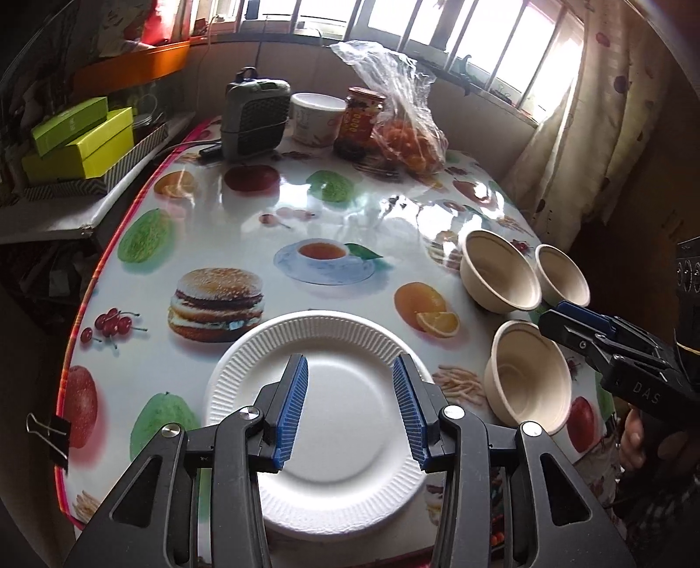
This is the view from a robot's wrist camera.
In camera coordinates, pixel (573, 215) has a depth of 50.7 cm.
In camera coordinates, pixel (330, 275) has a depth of 28.1 cm.
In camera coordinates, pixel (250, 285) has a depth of 25.1 cm.
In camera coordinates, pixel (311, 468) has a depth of 16.8 cm.
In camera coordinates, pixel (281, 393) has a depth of 9.2 cm.
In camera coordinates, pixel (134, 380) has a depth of 16.7 cm.
